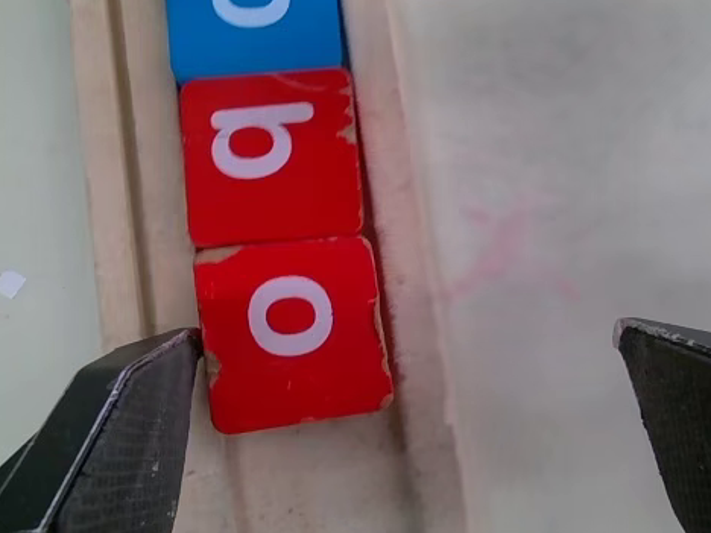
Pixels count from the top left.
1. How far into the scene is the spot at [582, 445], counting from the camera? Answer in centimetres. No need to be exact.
11 centimetres
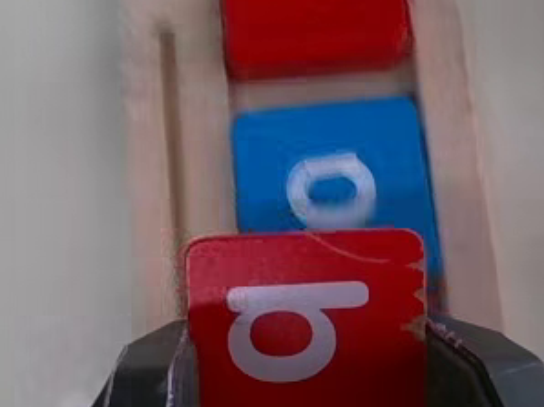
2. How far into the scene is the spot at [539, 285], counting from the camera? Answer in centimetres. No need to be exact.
12 centimetres
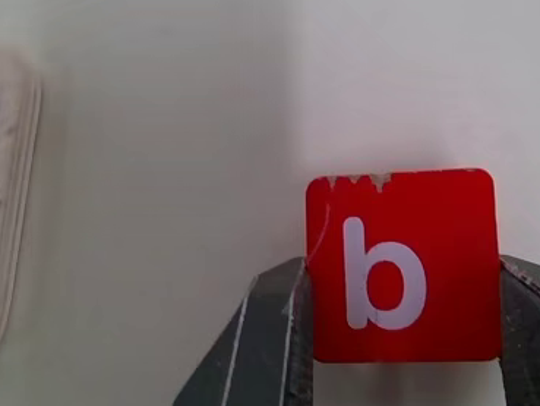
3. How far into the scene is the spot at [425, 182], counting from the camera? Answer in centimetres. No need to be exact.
10 centimetres
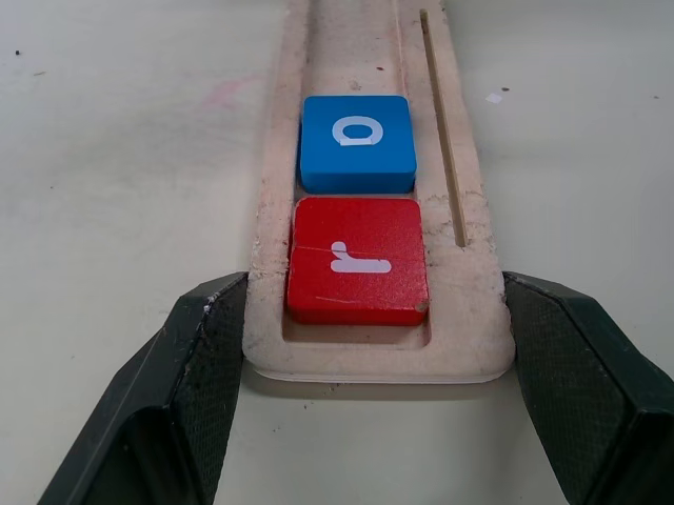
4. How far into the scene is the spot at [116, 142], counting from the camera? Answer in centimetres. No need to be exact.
12 centimetres
